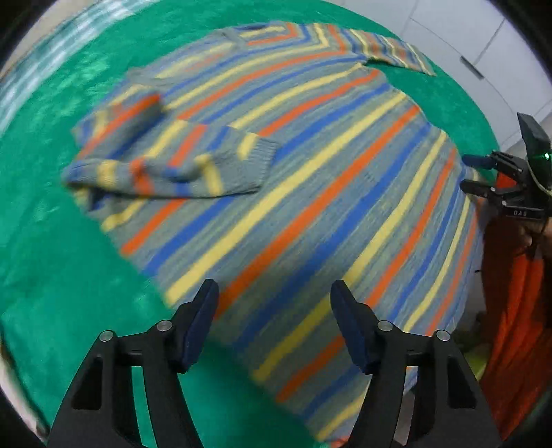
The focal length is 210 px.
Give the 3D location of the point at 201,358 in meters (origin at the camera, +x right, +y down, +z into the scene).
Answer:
(-0.048, 0.088, 0.119)

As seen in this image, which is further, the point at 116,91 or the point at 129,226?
the point at 116,91

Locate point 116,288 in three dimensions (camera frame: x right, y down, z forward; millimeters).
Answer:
(-120, 46, 127)

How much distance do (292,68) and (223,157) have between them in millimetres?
165

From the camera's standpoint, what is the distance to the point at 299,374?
120mm

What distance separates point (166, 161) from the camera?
14.9 centimetres

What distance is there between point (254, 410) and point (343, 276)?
119mm

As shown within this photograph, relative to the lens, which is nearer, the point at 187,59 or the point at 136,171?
the point at 136,171

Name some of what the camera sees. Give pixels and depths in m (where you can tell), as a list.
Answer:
- green cloth [51, 248]
- striped knit sweater [293, 165]: 0.163 m
- orange garment [510, 293]

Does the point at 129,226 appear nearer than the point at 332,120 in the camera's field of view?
Yes

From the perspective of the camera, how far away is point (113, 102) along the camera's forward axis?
6.80 inches

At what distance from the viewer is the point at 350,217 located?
0.15 metres

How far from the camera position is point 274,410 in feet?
0.36

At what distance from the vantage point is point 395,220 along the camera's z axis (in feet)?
0.51

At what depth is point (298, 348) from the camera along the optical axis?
126mm

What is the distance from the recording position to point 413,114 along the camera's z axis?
20.3 centimetres

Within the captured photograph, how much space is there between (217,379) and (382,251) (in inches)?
6.01

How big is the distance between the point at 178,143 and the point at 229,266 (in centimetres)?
11.2
